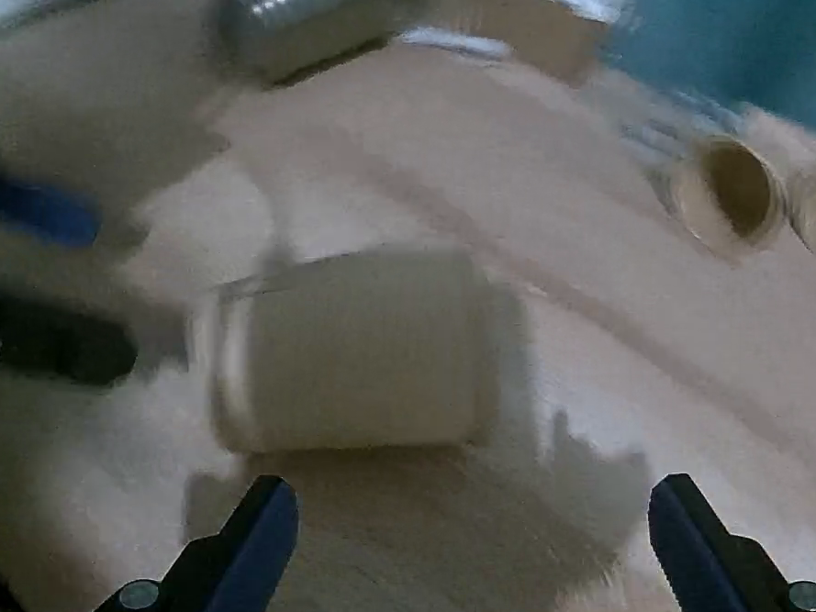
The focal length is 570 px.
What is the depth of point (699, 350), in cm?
27.5
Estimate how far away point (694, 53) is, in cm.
48.7
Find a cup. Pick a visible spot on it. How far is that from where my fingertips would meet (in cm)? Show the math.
Where the fingertips would meet: pixel (479, 484), depth ≈ 12.9 cm
Cup: pixel (353, 362), depth ≈ 15.0 cm
Forward = object depth - fingertip depth = 15.0 - 12.9 = 2.1 cm
Right of the fingertips ≈ -3.3 cm
Down from the fingertips ≈ -2.7 cm
Distance = √(forward² + right² + down²) = √(2.1² + (-3.3)² + (-2.7)²) = 4.8 cm
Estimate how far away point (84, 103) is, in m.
0.278
